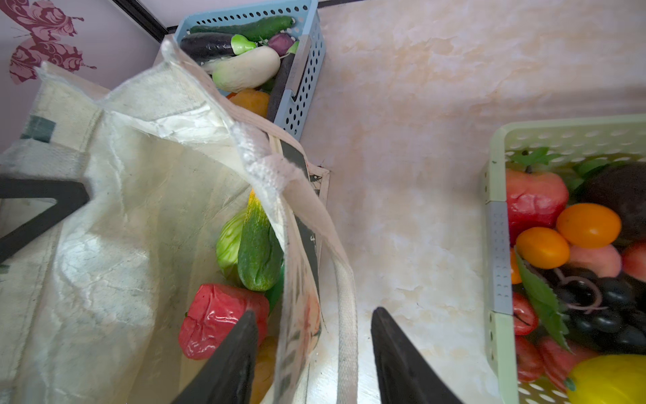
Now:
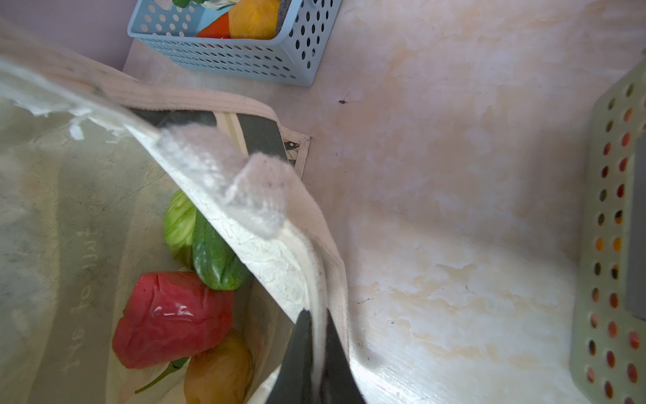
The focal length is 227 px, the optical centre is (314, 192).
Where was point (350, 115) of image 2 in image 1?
[325, 177]
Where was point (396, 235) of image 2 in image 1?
[366, 268]
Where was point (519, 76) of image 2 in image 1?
[436, 151]
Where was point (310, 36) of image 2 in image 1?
[292, 122]
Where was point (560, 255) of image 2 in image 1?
[472, 274]
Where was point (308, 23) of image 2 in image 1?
[290, 115]
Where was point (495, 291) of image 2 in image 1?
[436, 304]
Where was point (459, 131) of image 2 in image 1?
[402, 189]
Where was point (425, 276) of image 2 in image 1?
[389, 298]
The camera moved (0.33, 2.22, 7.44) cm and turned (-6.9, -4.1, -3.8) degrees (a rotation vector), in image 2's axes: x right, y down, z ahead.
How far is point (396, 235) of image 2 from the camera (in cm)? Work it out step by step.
Match in image 1: (366, 268)
Lens distortion: small
Without the rotation = (366, 268) rotated by (6.9, 4.1, 3.8) degrees = (377, 243)
Parallax in x = 377 - 396 = -19 px
Pixels from centre = 377 - 314 = 63 px
Depth = (focal length × move right - pixels from centre × move ahead) / parallax = (227 × 0.33 - 63 × 7.44) / (-19) = (74.91 - 468.72) / (-19) = -393.81 / (-19) = 20.7 cm
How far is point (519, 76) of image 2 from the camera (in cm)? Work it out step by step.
Match in image 1: (436, 151)
Lens distortion: small, but non-square pixels can throw off triangulation
Estimated depth ≈ 19.5 cm
